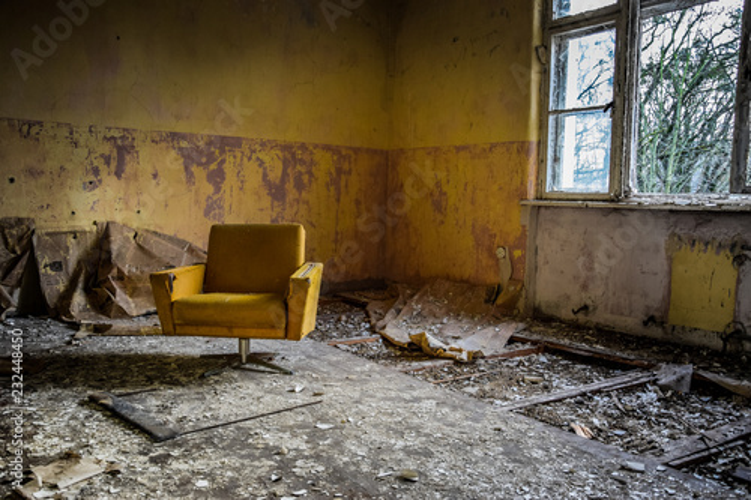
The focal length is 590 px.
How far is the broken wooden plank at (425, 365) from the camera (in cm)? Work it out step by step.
Opposite edges: (398, 370), (451, 360)
True size: about 35.8 cm
Size in the image = sqrt((451 - 398)^2 + (370 - 360)^2) = 54 px
Distance from the camera = focal length * true size / size in the image = 590 * 35.8 / 54 = 391.1 cm
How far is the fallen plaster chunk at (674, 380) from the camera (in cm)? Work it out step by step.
Opposite edges: (656, 378), (691, 378)
True size: about 21.0 cm
Size in the image = 691 - 656 = 35 px
Distance from the camera = focal length * true size / size in the image = 590 * 21.0 / 35 = 354.0 cm
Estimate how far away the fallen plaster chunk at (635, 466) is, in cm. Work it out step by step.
Opposite edges: (621, 464), (645, 468)
True size: about 9.6 cm
Size in the image = sqrt((645 - 621)^2 + (468 - 464)^2) = 24 px
Distance from the camera = focal length * true size / size in the image = 590 * 9.6 / 24 = 236.0 cm
